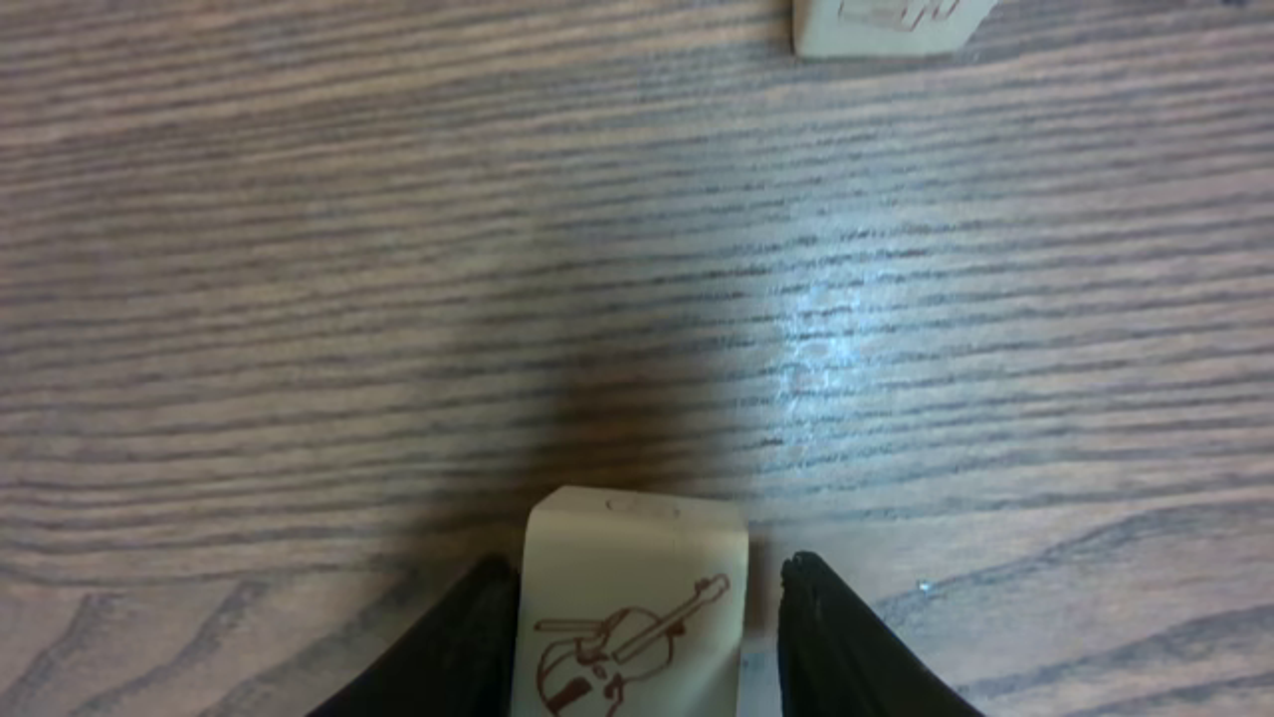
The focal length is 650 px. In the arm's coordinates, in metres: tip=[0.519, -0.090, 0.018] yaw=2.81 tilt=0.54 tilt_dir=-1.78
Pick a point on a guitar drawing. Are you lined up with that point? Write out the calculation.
Guitar drawing: at (622, 650)
Going straight down, the gripper lands at: (633, 588)
Error right in the picture: about 0.000 m
Error up in the picture: about -0.005 m
Picture right, in the arm's axes = (cos(yaw), sin(yaw)) = (cos(2.81), sin(2.81)) = (-0.946, 0.326)
Picture up, in the arm's axes = (-sin(yaw), cos(yaw)) = (-0.326, -0.946)
Move = error right * picture right + error up * picture up = 0.000 * (-0.946, 0.326) + (-0.005) * (-0.326, -0.946) = (0.002, 0.005) m
Target = tip + move = (0.519, -0.090) + (0.002, 0.005) = (0.521, -0.085) m
Distance to move = sqrt(0.002^2 + 0.005^2) = 0.005 m
Lined up (within 0.02 m)? 0.005 < 0.02, so yes
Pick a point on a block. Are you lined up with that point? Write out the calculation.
Block: at (634, 556)
Going straight down, the gripper lands at: (633, 588)
Error right in the picture: about 0.001 m
Error up in the picture: about 0.007 m
Picture right, in the arm's axes = (cos(yaw), sin(yaw)) = (cos(2.81), sin(2.81)) = (-0.946, 0.326)
Picture up, in the arm's axes = (-sin(yaw), cos(yaw)) = (-0.326, -0.946)
Move = error right * picture right + error up * picture up = 0.001 * (-0.946, 0.326) + 0.007 * (-0.326, -0.946) = (-0.003, -0.006) m
Target = tip + move = (0.519, -0.090) + (-0.003, -0.006) = (0.516, -0.096) m
Distance to move = sqrt((-0.003)^2 + (-0.006)^2) = 0.007 m
Lined up (within 0.02 m)? 0.007 < 0.02, so yes
